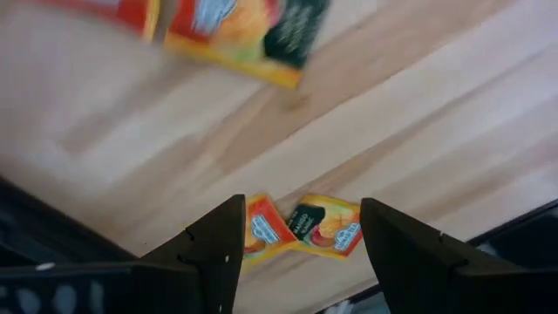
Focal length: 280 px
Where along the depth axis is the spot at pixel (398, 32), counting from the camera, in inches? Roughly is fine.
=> 7 in
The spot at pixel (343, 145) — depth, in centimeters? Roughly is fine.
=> 21 cm
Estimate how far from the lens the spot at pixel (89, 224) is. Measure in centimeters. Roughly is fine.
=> 22 cm
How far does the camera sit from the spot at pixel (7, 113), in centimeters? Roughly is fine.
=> 16 cm
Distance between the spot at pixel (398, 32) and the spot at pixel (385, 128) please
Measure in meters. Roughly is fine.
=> 0.07 m
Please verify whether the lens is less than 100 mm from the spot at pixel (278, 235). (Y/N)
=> N
